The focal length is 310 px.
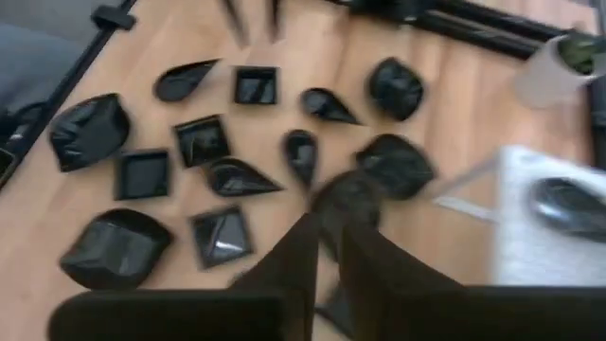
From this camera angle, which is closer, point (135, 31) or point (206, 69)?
point (206, 69)

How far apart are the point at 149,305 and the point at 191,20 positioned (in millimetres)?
514

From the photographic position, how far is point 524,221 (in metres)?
0.247

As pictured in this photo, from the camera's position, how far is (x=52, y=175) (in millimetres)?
354

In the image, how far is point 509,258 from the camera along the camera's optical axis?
0.770ft

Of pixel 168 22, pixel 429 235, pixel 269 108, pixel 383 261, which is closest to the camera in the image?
pixel 383 261

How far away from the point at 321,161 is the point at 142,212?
0.729 feet

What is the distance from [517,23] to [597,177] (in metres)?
0.358

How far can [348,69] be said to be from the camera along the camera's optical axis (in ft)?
1.500

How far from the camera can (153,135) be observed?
387 mm

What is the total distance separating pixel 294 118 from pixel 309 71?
0.085 metres

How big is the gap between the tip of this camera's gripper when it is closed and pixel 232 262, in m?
0.261

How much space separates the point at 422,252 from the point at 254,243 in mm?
203

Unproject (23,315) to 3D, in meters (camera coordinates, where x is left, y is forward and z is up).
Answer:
(0.275, 0.302, -0.142)

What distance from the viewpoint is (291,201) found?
37.5cm

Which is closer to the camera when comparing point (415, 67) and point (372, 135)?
point (372, 135)

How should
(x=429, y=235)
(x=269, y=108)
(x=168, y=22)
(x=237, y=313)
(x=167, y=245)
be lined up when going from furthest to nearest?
(x=168, y=22) > (x=269, y=108) > (x=429, y=235) > (x=167, y=245) > (x=237, y=313)

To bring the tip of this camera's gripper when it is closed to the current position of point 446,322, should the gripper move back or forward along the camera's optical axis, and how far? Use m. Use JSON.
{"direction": "back", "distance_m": 0.066}

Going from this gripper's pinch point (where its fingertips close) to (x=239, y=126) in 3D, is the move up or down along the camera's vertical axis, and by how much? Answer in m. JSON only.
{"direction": "up", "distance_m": 0.080}

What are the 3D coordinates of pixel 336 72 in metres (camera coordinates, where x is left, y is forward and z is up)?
(-0.054, 0.454, 0.149)

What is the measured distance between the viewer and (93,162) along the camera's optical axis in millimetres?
350

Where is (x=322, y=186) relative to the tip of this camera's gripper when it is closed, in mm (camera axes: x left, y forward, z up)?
(-17, 277, 2)

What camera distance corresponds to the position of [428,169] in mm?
378

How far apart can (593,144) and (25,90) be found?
789 millimetres

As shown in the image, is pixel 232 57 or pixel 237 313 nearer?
pixel 237 313

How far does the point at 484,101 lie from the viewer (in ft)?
1.518

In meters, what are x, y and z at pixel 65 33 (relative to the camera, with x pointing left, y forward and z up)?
(0.337, 0.436, 0.200)
